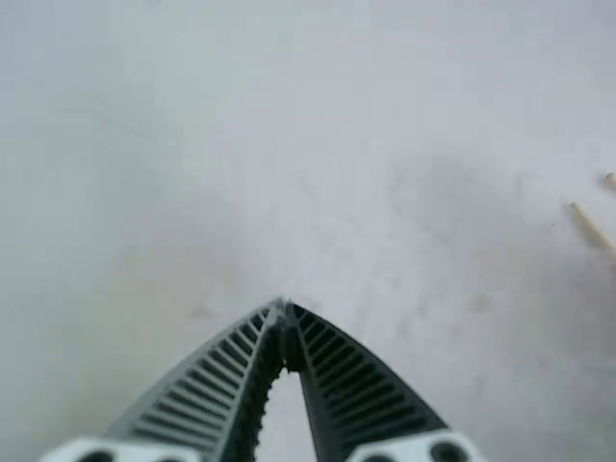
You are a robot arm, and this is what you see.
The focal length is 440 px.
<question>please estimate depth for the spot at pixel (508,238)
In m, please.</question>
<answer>Its depth is about 0.186 m.</answer>
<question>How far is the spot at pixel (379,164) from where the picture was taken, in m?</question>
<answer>The depth is 0.197 m.</answer>
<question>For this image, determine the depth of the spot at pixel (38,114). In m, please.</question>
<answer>It's roughly 0.209 m from the lens.</answer>
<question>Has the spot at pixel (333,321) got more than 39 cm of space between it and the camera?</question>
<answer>No.</answer>
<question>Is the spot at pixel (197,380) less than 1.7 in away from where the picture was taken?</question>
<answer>No.</answer>
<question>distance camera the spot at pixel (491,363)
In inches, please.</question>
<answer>About 6.8 in.</answer>
